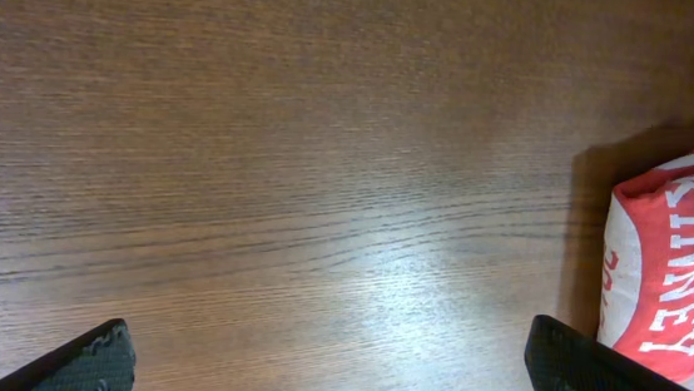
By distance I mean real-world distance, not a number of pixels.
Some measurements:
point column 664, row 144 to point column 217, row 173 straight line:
28.4 centimetres
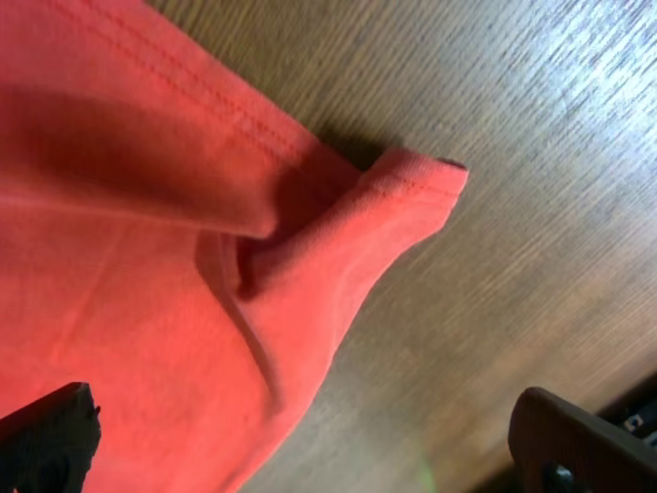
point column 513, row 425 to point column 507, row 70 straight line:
11.1 centimetres
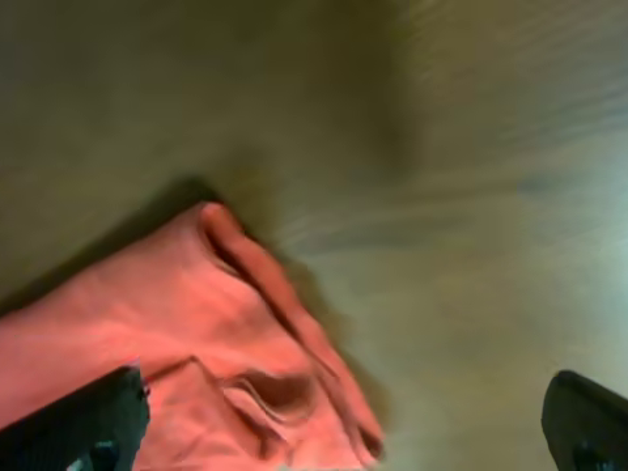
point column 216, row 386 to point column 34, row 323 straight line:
10.8 centimetres
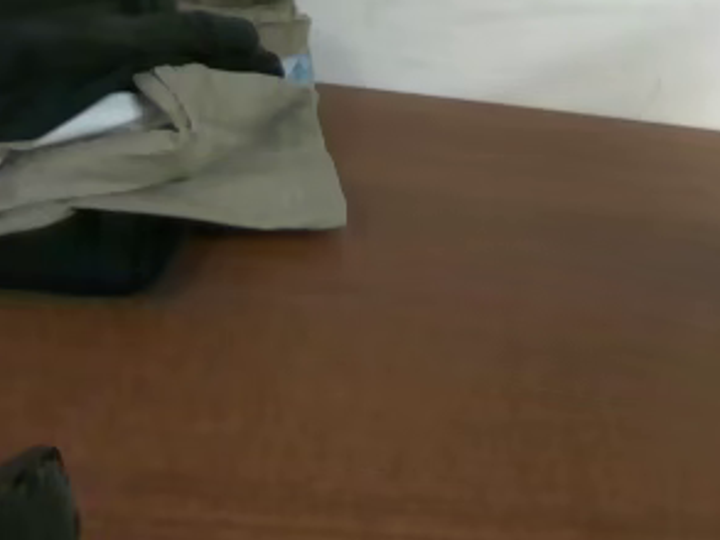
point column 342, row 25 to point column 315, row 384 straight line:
34.5 centimetres
